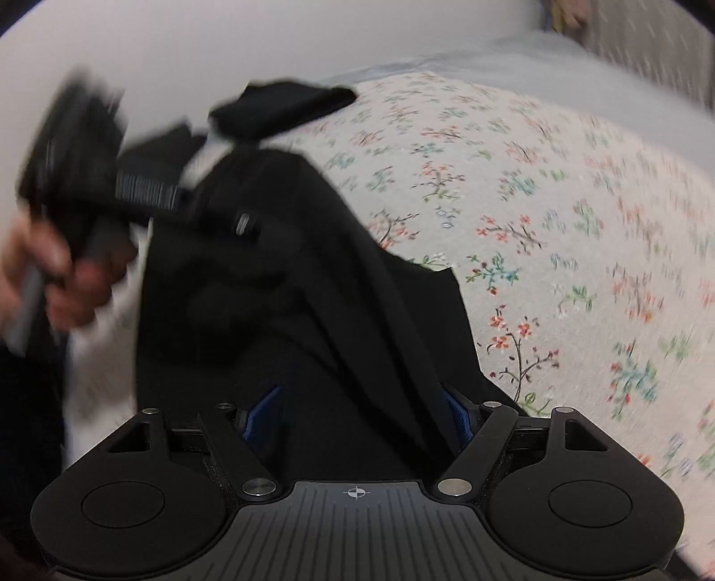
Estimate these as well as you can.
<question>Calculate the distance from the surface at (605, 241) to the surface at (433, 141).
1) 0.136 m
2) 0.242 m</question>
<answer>2</answer>
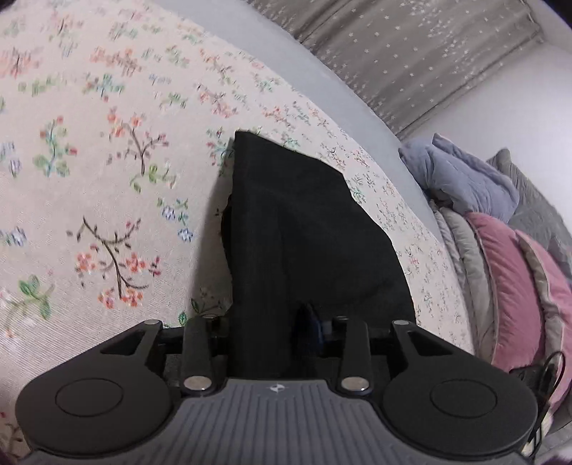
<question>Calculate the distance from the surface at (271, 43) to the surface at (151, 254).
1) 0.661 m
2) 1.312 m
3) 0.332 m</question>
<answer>1</answer>
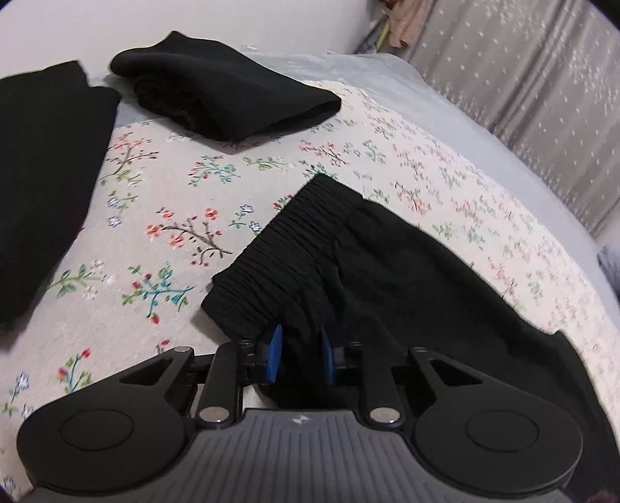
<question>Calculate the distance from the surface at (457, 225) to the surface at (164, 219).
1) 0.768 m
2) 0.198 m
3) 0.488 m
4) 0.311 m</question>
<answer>4</answer>
